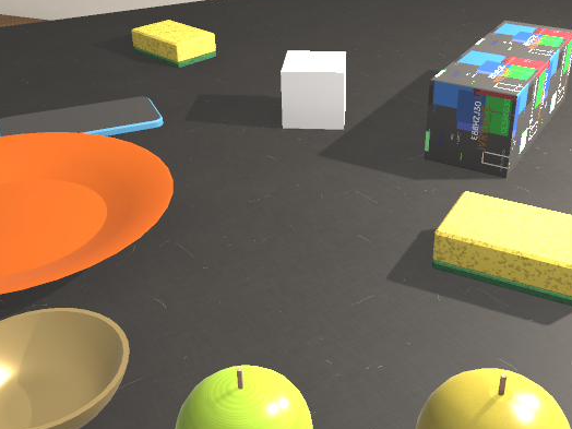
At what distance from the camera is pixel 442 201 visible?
0.567 meters

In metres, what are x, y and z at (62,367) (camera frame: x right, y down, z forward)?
(-0.122, 0.083, 0.412)

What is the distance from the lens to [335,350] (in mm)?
423

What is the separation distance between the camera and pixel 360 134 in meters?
0.679

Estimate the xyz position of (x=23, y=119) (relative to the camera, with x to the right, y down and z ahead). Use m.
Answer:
(-0.246, -0.089, 0.706)

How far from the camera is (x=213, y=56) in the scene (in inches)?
34.50

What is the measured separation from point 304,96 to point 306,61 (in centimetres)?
3.5

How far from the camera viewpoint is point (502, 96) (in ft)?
1.858

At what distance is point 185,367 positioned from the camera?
1.364ft

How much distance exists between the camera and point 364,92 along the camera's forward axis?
0.772 metres

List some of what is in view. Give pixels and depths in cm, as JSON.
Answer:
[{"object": "plate", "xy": [9, 213], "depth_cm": 56.2}, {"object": "cube", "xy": [313, 90], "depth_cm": 67.1}, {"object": "bowl", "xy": [32, 377], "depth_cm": 40.8}, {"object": "box", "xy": [498, 97], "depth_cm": 56.9}]

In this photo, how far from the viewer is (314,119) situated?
0.685 m

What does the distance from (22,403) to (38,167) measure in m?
0.272

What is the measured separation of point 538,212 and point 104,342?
11.50 inches
